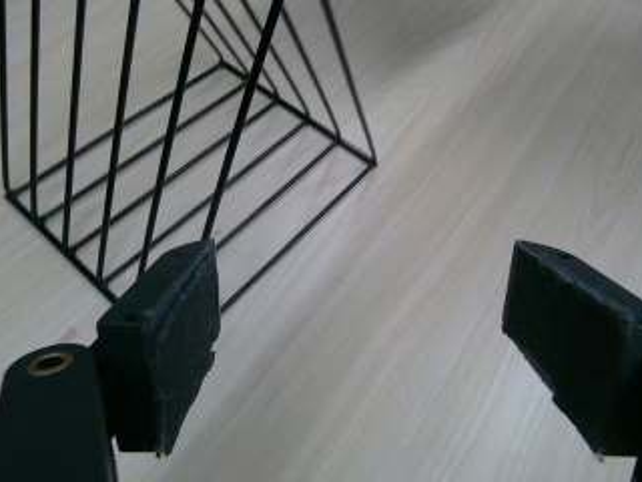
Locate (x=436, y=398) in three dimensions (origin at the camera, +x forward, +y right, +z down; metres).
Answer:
(0.243, 0.065, 0.088)

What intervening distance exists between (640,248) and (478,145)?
137mm

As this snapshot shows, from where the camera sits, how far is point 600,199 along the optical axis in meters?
0.326

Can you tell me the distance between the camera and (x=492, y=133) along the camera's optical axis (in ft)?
1.154

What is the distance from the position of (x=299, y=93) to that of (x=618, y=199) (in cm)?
26.2

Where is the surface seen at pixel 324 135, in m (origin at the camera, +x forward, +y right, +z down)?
(0.335, 0.002, -0.081)

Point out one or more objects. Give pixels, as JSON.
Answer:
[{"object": "rack", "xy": [171, 129]}]

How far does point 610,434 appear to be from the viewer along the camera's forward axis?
0.071m

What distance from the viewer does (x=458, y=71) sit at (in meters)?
0.388

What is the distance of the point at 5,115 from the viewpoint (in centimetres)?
25.1

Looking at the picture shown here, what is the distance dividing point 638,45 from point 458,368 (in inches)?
16.08

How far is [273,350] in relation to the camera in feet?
0.818

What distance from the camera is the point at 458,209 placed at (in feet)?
1.017

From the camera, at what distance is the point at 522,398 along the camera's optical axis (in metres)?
0.247

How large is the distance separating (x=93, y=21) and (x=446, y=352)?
0.401 meters

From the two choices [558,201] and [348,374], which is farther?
[558,201]

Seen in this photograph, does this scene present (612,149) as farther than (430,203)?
Yes
